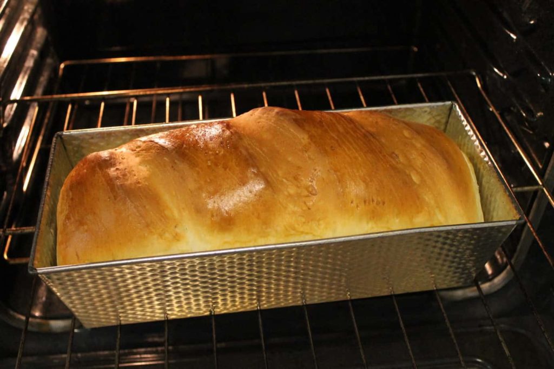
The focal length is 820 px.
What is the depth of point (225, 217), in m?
0.514
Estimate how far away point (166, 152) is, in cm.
53.2
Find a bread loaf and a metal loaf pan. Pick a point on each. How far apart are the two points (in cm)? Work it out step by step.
Bread loaf: at (263, 183), depth ≈ 52.3 cm
Metal loaf pan: at (271, 261), depth ≈ 50.3 cm
Offset in the image plane ≈ 4.9 cm
Depth offset = 52.3 - 50.3 = 2.0 cm
Straight-line distance = sqrt(offset in the image plane^2 + depth offset^2) = sqrt(4.9^2 + 2.0^2) = 5.3 cm
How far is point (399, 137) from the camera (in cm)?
56.3
